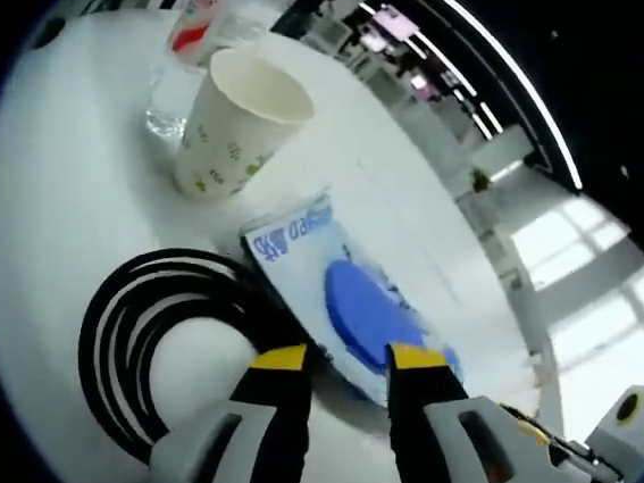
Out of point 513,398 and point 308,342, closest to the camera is point 308,342.
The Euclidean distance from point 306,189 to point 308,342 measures 5.8 inches.
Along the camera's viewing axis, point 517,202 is 143.0 inches out.
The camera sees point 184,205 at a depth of 5.3 inches.
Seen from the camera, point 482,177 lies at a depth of 107.4 inches.
